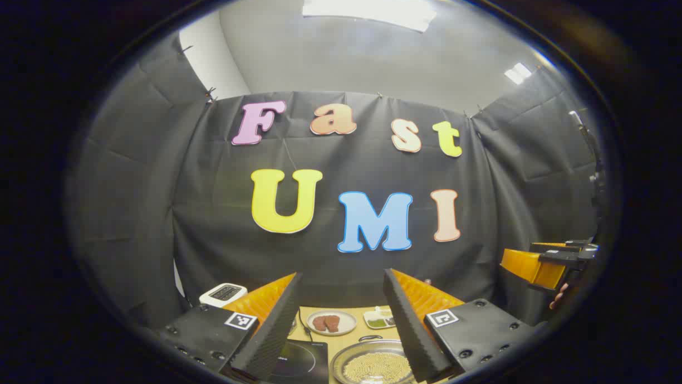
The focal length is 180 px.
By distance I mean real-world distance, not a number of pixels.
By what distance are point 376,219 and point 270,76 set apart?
8.006 feet

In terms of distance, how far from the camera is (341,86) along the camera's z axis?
78.19 inches

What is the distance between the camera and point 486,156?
97.1 centimetres

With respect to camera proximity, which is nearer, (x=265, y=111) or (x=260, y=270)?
(x=260, y=270)

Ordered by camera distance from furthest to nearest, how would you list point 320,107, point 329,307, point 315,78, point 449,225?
1. point 315,78
2. point 320,107
3. point 449,225
4. point 329,307

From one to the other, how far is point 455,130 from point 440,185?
53.3 cm

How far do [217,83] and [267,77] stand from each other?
0.807 metres

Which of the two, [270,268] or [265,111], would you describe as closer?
[270,268]

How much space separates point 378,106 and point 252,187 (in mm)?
949

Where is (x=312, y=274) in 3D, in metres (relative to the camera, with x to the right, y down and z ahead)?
(-0.140, 0.464, 0.789)

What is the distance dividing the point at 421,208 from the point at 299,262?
0.719 meters

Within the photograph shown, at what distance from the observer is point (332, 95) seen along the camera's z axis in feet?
3.363

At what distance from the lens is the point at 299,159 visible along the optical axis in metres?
0.912

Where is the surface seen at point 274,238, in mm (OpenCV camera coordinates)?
(-325, 256, 803)

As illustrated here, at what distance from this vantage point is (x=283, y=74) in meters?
1.791

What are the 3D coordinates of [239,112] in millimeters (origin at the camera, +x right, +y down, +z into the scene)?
(-678, -611, 936)

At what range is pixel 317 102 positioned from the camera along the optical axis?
100.6cm

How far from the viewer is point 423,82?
1719 millimetres

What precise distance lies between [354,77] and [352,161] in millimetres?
1746

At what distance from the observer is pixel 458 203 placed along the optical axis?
91.8cm

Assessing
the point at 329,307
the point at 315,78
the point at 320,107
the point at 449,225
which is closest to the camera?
the point at 329,307

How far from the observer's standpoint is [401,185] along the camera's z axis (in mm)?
927
